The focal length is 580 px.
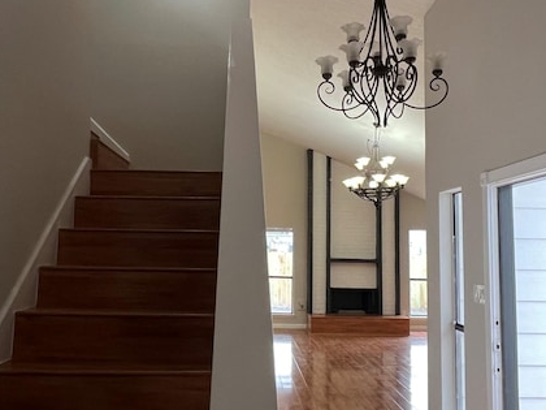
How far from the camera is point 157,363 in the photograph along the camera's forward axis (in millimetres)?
2212

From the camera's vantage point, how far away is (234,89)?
5.30 feet

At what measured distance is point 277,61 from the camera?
22.0ft

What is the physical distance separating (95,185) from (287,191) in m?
8.39

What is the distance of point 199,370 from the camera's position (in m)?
2.11

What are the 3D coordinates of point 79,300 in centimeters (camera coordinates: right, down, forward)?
(-83, 41, 248)

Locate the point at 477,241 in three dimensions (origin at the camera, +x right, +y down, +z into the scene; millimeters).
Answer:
(1266, 224, 3597)

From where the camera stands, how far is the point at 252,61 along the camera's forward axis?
1873 mm

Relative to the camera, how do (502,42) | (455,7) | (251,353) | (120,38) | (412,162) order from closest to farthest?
(251,353) → (502,42) → (455,7) → (120,38) → (412,162)

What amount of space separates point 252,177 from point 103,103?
373 centimetres

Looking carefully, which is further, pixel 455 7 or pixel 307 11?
pixel 307 11

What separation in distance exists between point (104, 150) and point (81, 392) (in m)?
2.06

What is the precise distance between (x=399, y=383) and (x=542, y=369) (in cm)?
323

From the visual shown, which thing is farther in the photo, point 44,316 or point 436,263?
point 436,263

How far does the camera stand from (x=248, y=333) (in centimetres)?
102

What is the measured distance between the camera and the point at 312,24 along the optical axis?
543cm

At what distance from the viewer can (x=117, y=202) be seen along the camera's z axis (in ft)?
9.77

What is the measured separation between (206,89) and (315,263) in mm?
6956

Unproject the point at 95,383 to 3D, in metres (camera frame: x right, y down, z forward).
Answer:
(-0.62, 0.62, 2.02)

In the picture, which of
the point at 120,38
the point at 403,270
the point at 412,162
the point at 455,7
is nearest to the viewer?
the point at 455,7

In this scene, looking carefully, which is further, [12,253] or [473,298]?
[473,298]

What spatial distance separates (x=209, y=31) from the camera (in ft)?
16.3

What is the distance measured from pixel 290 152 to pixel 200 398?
32.0 feet
